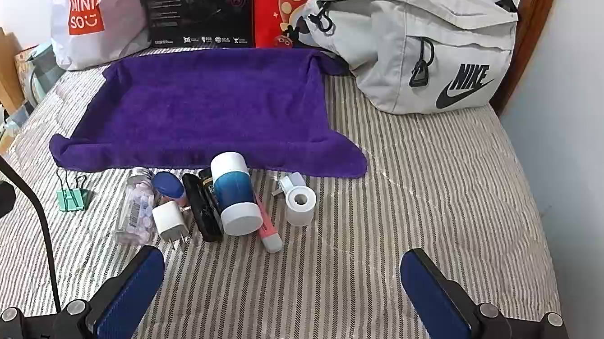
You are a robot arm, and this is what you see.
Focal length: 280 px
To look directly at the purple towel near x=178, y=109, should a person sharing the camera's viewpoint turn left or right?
left
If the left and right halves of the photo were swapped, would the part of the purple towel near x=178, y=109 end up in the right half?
yes
